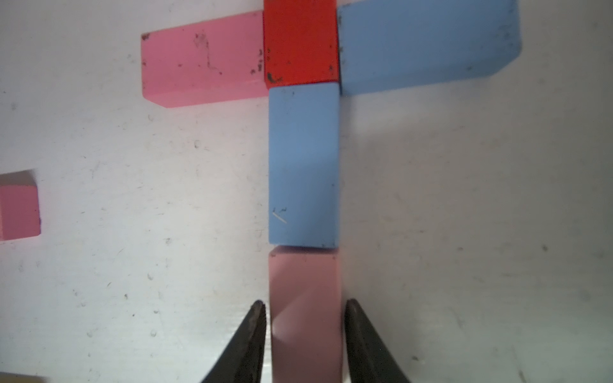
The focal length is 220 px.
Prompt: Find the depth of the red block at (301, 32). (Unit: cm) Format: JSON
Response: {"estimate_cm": 9}

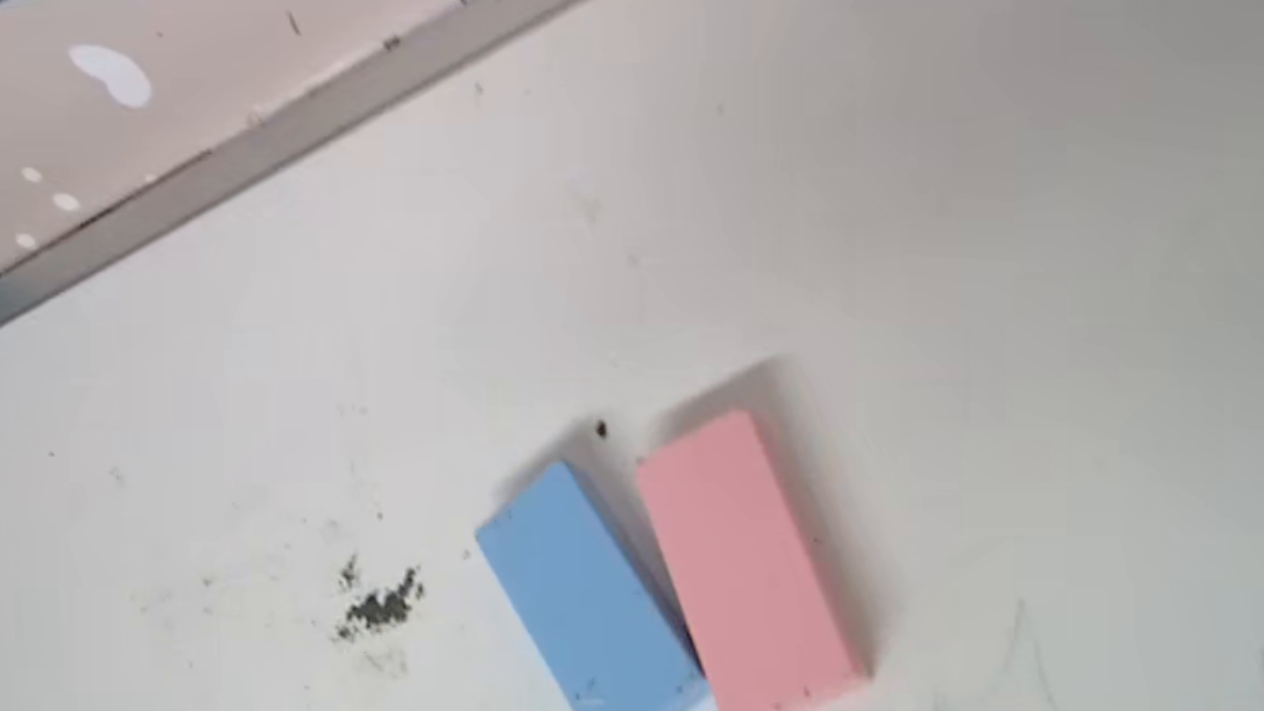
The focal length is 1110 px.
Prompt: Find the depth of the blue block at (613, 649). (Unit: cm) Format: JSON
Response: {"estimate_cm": 25}

